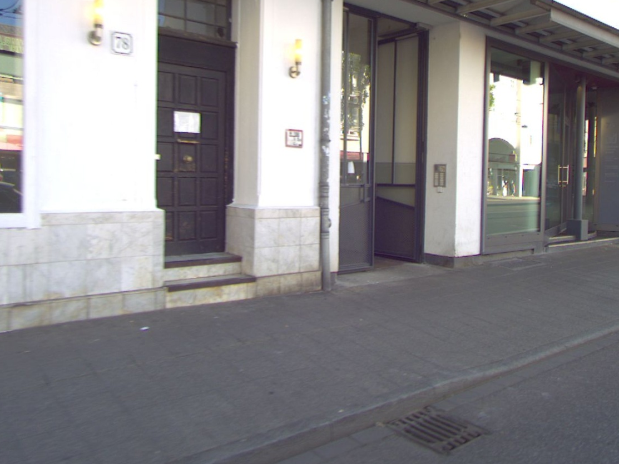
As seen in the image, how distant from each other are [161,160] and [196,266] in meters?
1.14

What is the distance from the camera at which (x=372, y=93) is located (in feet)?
25.3

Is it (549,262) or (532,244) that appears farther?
(532,244)

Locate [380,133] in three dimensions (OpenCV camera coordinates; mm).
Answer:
(1219, -1633, 9440)

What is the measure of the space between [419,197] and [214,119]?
3.83 meters

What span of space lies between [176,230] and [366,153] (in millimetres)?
3128

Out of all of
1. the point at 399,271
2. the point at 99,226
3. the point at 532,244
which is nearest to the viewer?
the point at 99,226

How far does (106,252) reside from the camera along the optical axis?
197 inches

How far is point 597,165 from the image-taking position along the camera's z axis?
1253 cm

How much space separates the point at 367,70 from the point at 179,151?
182 inches

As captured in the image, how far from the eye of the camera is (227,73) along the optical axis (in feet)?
20.4

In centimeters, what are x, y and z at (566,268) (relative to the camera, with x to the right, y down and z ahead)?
(388, 52, 842)

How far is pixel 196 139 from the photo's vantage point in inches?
237

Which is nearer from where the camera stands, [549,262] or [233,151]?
[233,151]

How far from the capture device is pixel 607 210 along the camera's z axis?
12.5 m

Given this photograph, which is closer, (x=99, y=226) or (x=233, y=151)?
(x=99, y=226)

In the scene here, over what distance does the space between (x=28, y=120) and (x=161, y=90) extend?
158cm

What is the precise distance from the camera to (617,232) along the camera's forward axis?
1222cm

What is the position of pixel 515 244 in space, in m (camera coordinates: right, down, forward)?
(3.45, 0.20, 9.27)

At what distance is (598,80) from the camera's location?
12.1 metres

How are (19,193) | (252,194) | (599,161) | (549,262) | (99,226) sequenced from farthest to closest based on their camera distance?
1. (599,161)
2. (549,262)
3. (252,194)
4. (99,226)
5. (19,193)

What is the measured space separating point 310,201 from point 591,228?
8592 mm

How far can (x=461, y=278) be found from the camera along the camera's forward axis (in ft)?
24.8
